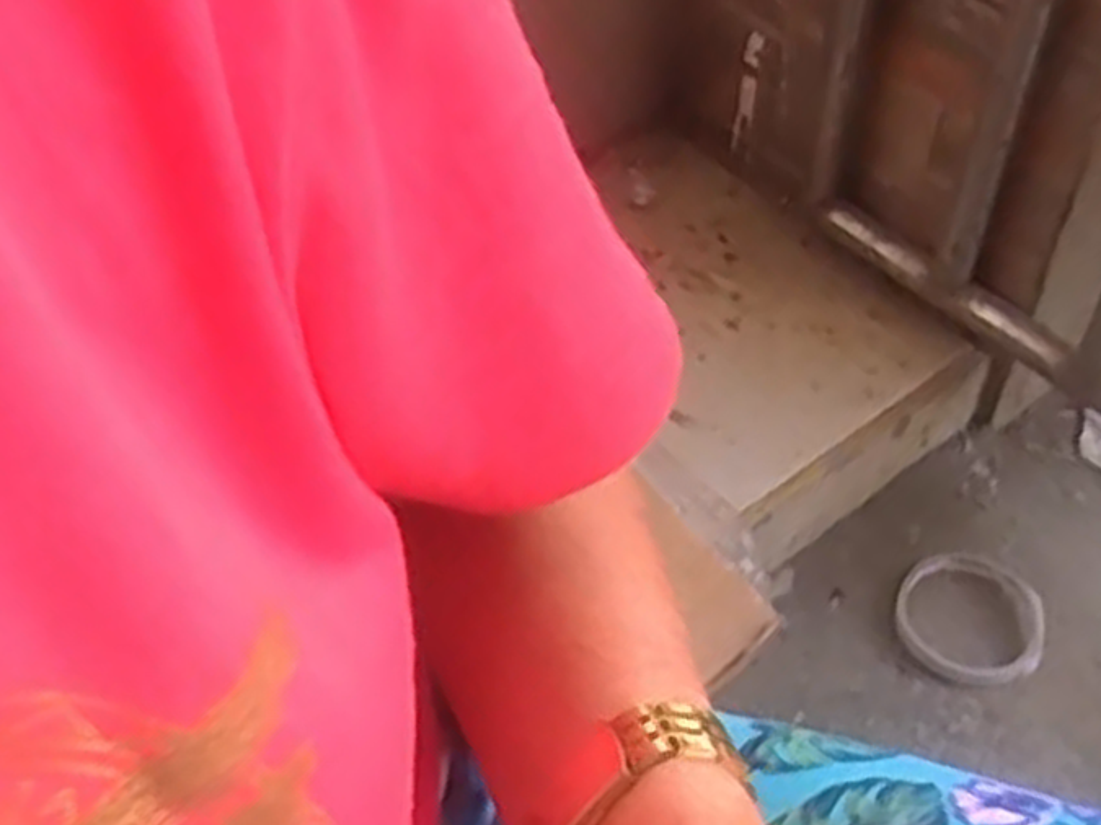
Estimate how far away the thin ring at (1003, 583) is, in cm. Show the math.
Opposite edges: (893, 619), (1045, 619)
Actual span ≈ 8.6 cm
Apparent span = 1045 - 893 = 152 px
Focal length ≈ 1210 px
Depth = focal length · actual span / apparent span = 1210 · 8.6 / 152 = 68.5 cm
